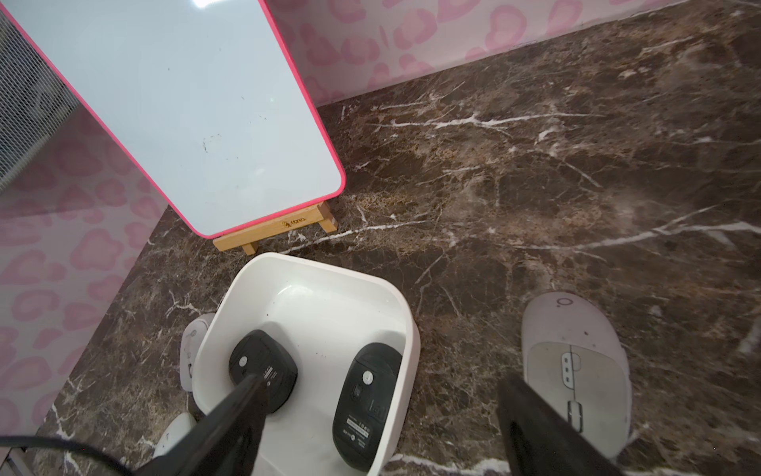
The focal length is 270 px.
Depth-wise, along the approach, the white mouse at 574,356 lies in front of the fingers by 7.2 centimetres.
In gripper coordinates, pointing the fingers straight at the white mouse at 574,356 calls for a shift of 13.8 centimetres to the right and 6.5 centimetres down.
